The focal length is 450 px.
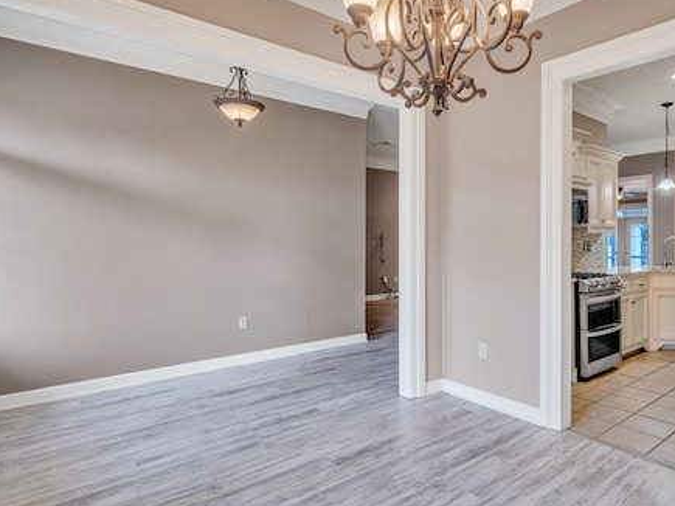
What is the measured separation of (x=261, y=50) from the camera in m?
2.81

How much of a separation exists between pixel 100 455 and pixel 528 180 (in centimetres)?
325

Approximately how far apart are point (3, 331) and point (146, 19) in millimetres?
2754

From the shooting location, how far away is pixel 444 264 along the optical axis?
3.69 meters

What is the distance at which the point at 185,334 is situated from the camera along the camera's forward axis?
458 cm

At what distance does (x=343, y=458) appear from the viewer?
270 centimetres

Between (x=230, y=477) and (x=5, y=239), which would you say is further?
(x=5, y=239)

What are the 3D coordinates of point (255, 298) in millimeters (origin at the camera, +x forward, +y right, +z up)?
(4979, -850, -487)

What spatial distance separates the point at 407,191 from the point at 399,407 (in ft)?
5.51

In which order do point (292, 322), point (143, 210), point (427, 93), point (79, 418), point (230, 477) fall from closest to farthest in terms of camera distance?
point (427, 93), point (230, 477), point (79, 418), point (143, 210), point (292, 322)

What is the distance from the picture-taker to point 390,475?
2470 mm

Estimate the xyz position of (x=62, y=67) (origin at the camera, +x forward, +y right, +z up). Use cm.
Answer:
(397, -222, 152)

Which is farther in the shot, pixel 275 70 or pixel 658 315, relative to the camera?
pixel 658 315

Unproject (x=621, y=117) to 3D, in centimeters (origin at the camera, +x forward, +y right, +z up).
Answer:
(529, 360, 172)

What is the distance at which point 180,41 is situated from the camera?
8.40ft

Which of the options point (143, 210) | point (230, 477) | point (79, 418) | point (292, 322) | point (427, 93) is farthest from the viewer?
point (292, 322)

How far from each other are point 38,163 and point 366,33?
326 cm

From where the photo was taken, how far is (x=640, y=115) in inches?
205

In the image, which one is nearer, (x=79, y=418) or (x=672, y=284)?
(x=79, y=418)

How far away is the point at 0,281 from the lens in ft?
12.5

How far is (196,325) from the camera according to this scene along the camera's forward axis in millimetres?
4635

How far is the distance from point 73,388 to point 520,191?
3923 mm

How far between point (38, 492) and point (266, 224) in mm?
3049
